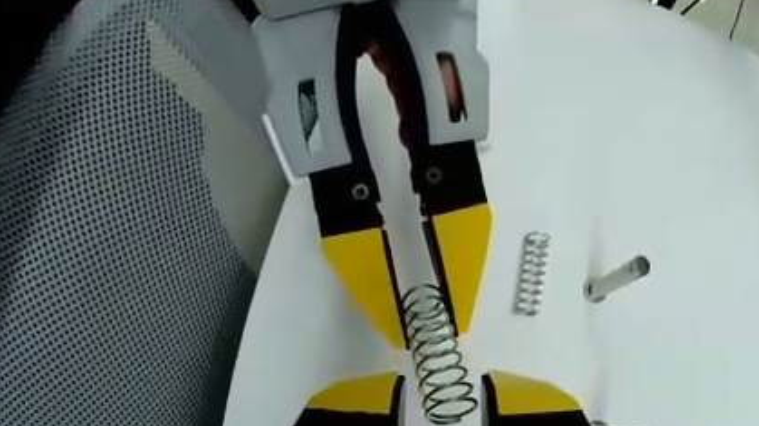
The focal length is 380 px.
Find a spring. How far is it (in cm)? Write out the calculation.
Pixel: (533, 260)
Edges: (525, 315), (538, 232)
Apparent span = sqrt((538 - 525)^2 + (315 - 232)^2) = 84 px
Real span ≈ 5.2 cm
Distance = focal length * real span / apparent span = 380 * 5.2 / 84 = 23.5 cm
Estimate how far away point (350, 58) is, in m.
0.133
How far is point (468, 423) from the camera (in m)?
0.192
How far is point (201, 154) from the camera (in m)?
0.211
